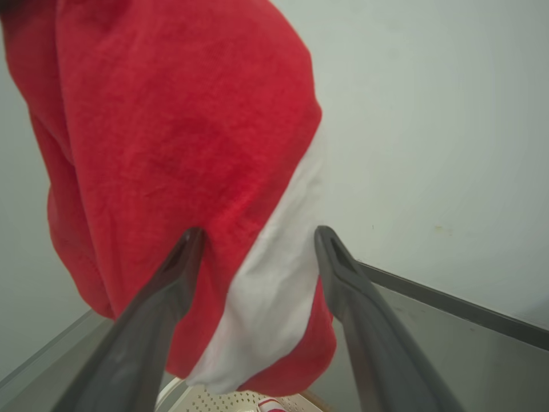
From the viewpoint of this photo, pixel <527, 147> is 36.5 cm away.
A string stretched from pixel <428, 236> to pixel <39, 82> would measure 58.6 cm.
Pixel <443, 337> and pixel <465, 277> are 13.1 cm apart.
